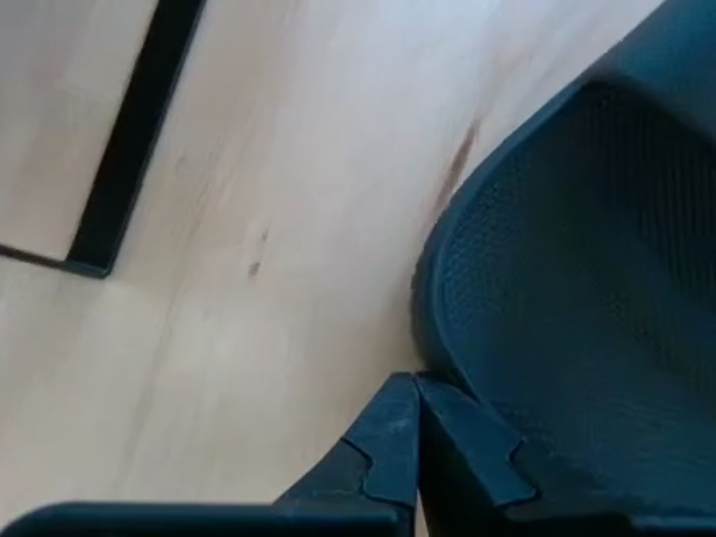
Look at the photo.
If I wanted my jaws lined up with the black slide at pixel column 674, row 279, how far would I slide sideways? Estimate: 61 millimetres to the right.
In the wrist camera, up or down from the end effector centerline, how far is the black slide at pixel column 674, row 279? About 20 millimetres up.
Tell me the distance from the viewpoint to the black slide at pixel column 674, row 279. Maybe 116 millimetres.
